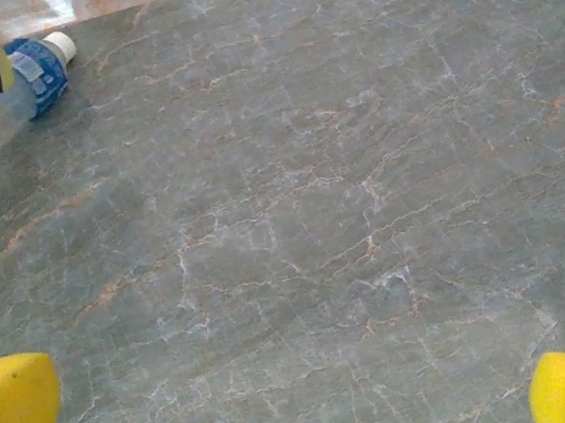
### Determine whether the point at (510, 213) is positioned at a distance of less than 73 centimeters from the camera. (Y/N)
Y

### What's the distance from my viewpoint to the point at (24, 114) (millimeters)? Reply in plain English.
The camera is separated from the point at (24, 114) by 446 millimeters.

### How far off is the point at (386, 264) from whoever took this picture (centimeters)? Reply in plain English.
The depth of the point at (386, 264) is 31.3 centimeters.

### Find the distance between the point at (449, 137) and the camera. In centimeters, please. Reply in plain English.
The distance between the lens and the point at (449, 137) is 34.7 centimeters.

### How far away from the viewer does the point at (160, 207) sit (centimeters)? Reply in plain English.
The distance between the lens and the point at (160, 207) is 38.1 centimeters.

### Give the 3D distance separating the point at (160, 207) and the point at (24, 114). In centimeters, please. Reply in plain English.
The Euclidean distance from the point at (160, 207) to the point at (24, 114) measures 18.1 centimeters.

